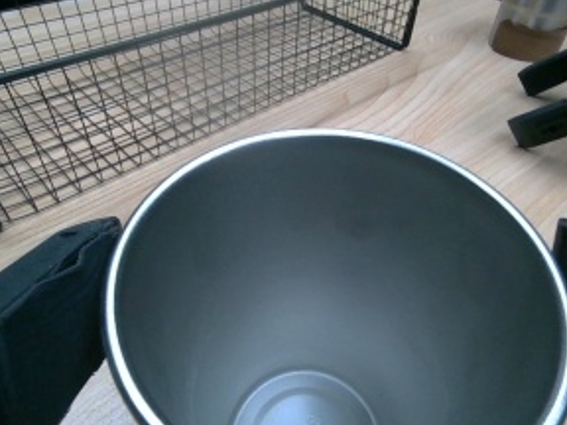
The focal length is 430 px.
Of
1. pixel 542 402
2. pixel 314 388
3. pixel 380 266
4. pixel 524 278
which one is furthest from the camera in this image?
pixel 314 388

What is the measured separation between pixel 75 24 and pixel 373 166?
42.6 cm

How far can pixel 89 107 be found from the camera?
1.041 ft

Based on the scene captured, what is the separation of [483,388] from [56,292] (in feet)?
0.297

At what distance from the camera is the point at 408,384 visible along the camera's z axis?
0.131 metres

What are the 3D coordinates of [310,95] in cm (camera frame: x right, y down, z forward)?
(2.1, -9.4, 33.9)

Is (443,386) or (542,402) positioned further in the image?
(443,386)

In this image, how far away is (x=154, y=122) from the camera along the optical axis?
0.304 meters

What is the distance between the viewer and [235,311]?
0.132 metres

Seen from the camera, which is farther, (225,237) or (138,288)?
(225,237)

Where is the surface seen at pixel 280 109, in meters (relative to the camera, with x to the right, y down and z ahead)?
(-0.002, -0.079, 0.324)

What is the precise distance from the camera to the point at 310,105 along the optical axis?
32.8 centimetres

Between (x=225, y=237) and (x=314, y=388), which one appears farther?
(x=314, y=388)

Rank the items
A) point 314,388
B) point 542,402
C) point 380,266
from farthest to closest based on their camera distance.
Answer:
point 314,388 > point 380,266 > point 542,402

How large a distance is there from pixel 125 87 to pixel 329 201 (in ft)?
0.896

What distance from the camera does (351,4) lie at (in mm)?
487

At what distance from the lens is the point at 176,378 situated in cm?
10.4

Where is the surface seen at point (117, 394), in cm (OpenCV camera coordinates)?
(-6.7, 7.3, 17.3)

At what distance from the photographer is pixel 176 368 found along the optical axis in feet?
0.349

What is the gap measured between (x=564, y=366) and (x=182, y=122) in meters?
0.284

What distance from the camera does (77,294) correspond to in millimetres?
72

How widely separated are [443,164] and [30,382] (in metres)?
0.093

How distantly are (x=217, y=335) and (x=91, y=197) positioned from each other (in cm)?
15.9
